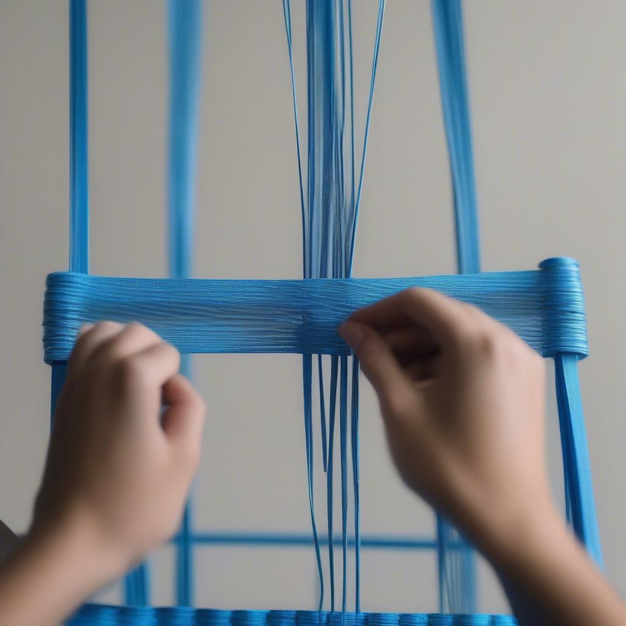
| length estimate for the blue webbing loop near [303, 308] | 0.280 metres |
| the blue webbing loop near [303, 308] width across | 0.037 metres |
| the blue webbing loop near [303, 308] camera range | 0.485 metres |
